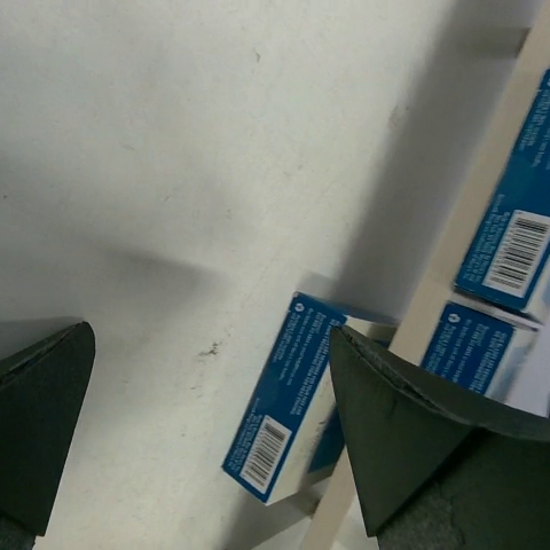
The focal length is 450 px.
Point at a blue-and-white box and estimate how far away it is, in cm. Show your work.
Position in the image: (288, 441)
Edges: (263, 502), (346, 308)
Size in pixels = sqrt((346 - 263)^2 + (502 - 308)^2) = 211 px
Physical size ≈ 11.3 cm
Depth = focal length * physical size / size in pixels = 450 * 11.3 / 211 = 24.1 cm
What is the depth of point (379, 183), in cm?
27.6
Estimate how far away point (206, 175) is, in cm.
16.6
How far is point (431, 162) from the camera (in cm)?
32.4
